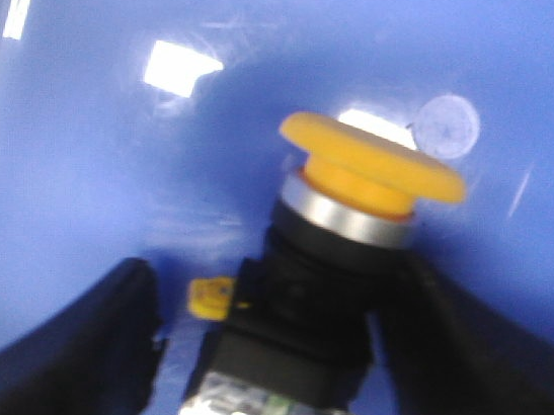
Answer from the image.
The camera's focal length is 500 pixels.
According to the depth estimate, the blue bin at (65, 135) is 12cm from the camera.
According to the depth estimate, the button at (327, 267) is 10cm from the camera.
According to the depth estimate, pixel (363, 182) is 9cm from the camera.
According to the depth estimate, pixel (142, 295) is 11cm from the camera.
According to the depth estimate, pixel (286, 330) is 10cm from the camera.
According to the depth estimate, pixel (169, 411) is 14cm from the camera.
